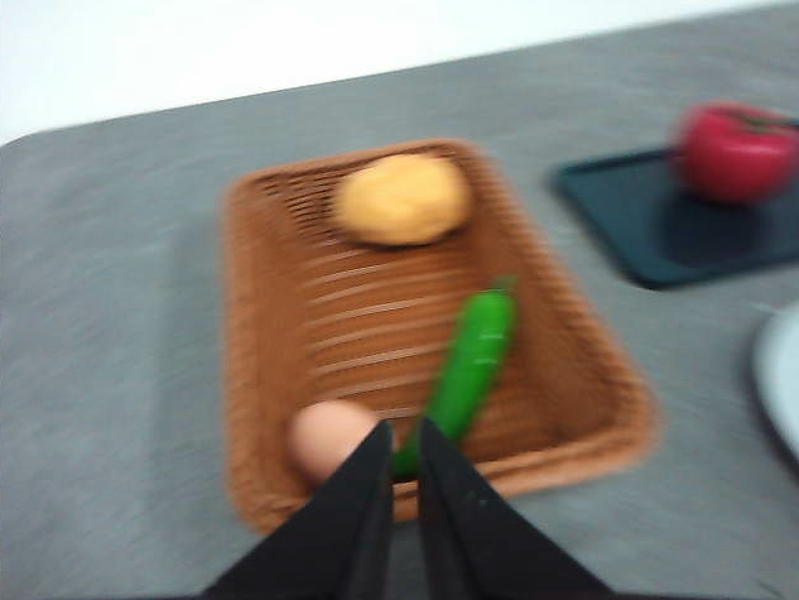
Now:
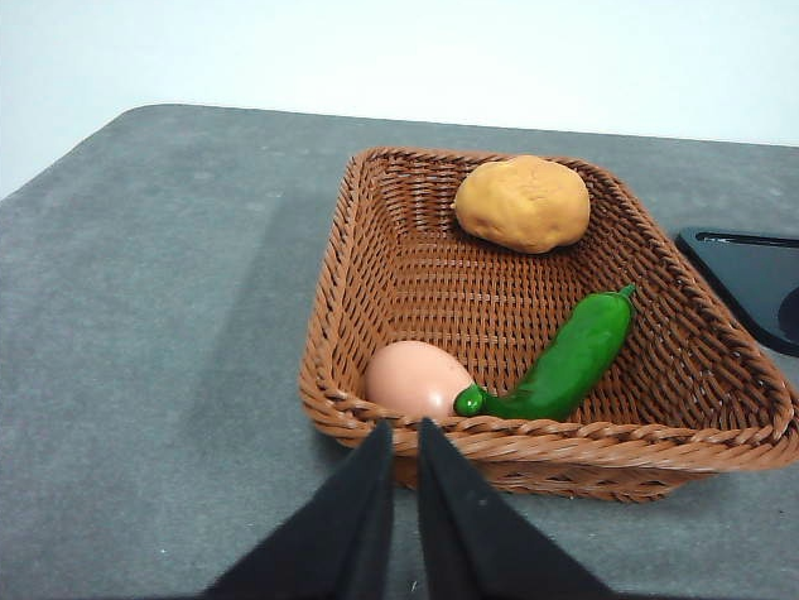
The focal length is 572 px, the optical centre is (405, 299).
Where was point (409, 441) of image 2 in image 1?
hidden
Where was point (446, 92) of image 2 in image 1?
[312, 53]
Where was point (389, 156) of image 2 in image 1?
[263, 180]
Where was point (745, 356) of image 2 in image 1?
[593, 347]
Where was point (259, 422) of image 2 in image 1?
[213, 491]
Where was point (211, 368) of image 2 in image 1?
[157, 447]
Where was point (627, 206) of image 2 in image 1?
[498, 190]
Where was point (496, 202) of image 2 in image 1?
[377, 212]
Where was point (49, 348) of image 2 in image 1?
[5, 468]
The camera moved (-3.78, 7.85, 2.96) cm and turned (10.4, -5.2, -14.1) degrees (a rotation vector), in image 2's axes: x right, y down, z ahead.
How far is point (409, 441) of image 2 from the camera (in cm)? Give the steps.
In image 1: hidden, so can't triangulate
Depth by eye ≈ 19.5 cm
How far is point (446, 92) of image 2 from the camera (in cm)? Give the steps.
In image 1: (312, 53)
Lens distortion: small
With the camera's turn undone = (312, 53) rotated by (-10.4, 5.2, 14.1) degrees = (414, 161)
Parallax in y = 161 − 92 = 69 px
Pixels from centre = 161 − 299 = -138 px
Depth = (focal length × move down − pixels from centre × move ahead) ÷ parallax = (572 × 7.85 − (-138) × 2.96) ÷ 69 = (4490.2 − (-408.48)) ÷ 69 = 4898.68 ÷ 69 = 71.0 cm
